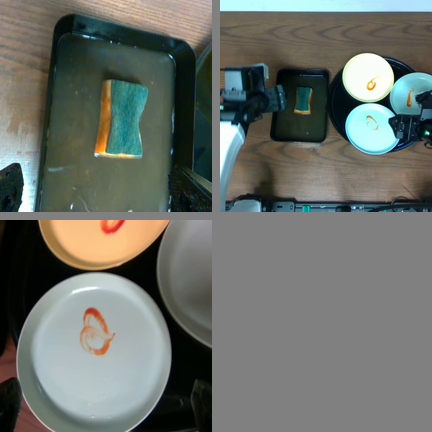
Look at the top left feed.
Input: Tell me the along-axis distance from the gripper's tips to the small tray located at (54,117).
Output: 13.0cm.
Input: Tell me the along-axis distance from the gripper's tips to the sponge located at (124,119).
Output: 12.6cm.
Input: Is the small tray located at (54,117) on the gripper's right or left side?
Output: Left.
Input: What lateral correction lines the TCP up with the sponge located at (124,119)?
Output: 3.3cm to the right.
